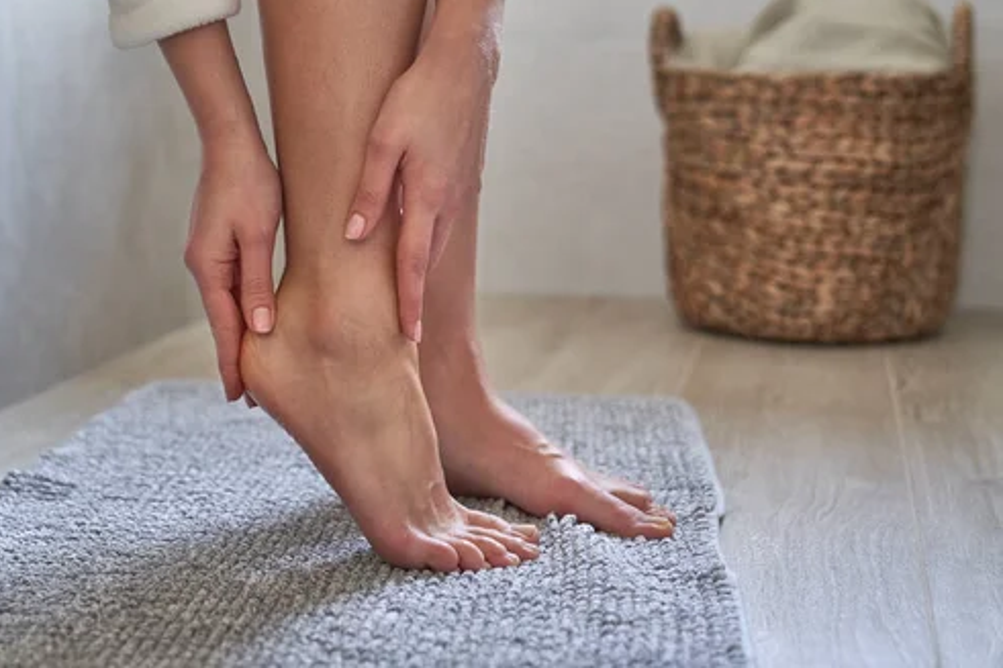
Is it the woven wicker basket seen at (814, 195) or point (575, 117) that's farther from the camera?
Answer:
point (575, 117)
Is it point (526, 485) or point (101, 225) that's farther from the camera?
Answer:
point (101, 225)
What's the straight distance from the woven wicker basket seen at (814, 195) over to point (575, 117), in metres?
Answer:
0.47m
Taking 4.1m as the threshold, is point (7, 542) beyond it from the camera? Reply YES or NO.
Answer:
NO
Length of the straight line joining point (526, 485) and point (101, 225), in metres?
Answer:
0.81m
